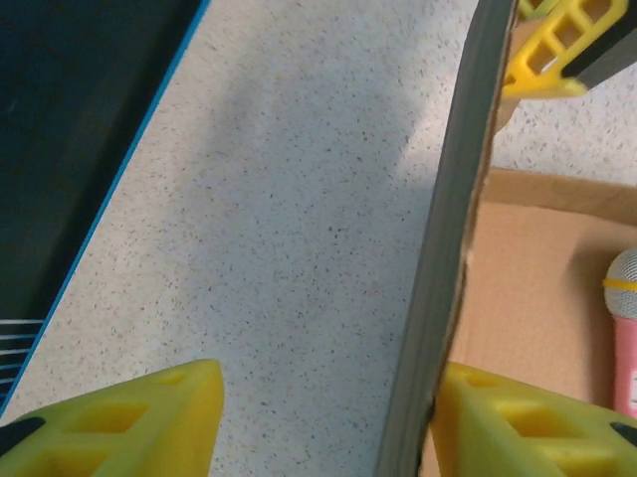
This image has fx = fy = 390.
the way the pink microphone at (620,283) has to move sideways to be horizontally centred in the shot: left.
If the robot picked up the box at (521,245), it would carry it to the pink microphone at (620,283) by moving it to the right in the frame.
